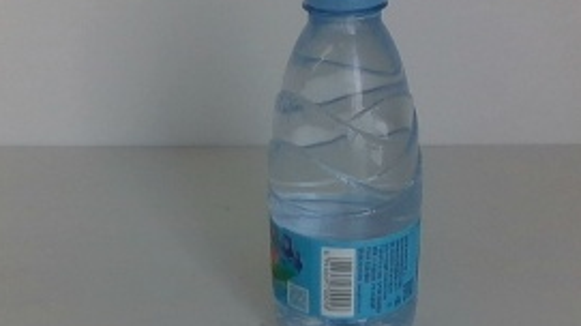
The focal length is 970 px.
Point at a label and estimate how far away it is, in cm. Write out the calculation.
Position in the image: (341, 279)
Edge pixels: (273, 271), (416, 271)
Span in the image = 416 − 273 = 143 px
True span ≈ 5.9 cm
Depth = focal length × true span ÷ span in the image = 970 × 5.9 ÷ 143 = 40.0 cm
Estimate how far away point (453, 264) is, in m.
0.49
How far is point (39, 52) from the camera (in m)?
0.61
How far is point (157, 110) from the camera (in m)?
0.62
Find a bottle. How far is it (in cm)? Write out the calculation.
Position in the image: (341, 151)
Edge pixels: (269, 157), (419, 157)
Span in the image = 419 − 269 = 150 px
True span ≈ 5.9 cm
Depth = focal length × true span ÷ span in the image = 970 × 5.9 ÷ 150 = 38.2 cm
